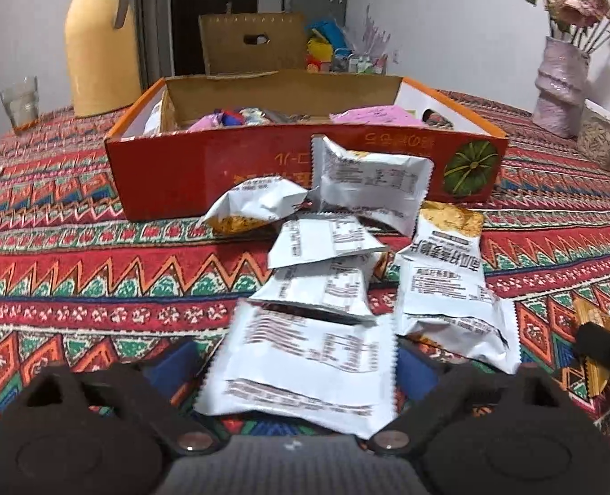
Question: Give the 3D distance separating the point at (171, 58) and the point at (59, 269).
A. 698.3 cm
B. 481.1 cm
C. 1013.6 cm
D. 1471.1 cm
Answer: B

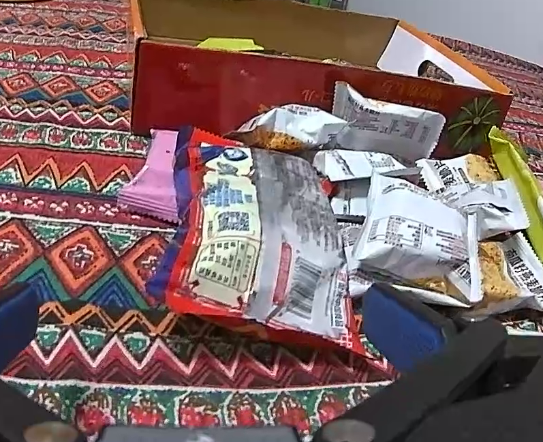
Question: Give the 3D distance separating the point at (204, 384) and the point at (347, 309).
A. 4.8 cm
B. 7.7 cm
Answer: B

